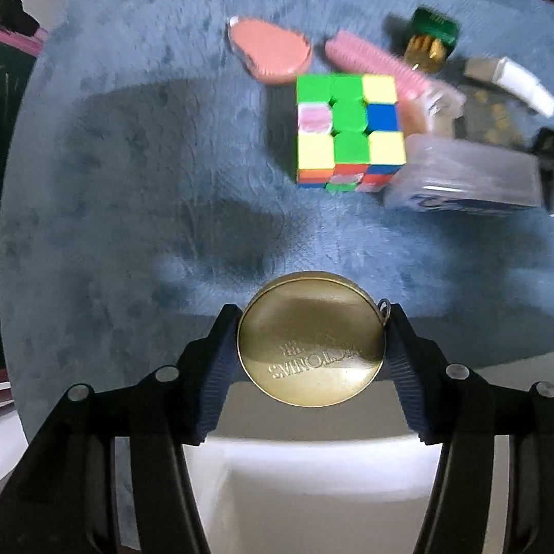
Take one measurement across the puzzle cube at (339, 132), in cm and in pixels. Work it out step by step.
Real span ~ 5.1 cm
Opposite edges: (297, 132), (401, 132)
Apparent span = 401 - 297 = 104 px
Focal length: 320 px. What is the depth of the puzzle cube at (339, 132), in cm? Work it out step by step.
Distance = focal length * real span / apparent span = 320 * 5.1 / 104 = 15.7 cm
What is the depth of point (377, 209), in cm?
19.6
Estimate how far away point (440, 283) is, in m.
0.19
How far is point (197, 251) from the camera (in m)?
0.19
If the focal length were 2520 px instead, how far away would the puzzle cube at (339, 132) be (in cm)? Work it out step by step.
Distance = focal length * real span / apparent span = 2520 * 5.1 / 104 = 123.6 cm
